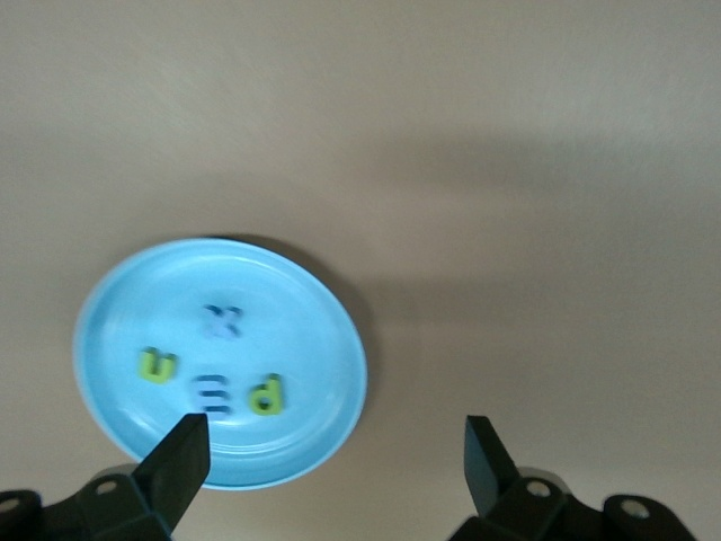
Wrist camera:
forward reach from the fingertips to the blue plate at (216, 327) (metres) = 0.151
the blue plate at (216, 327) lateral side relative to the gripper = left
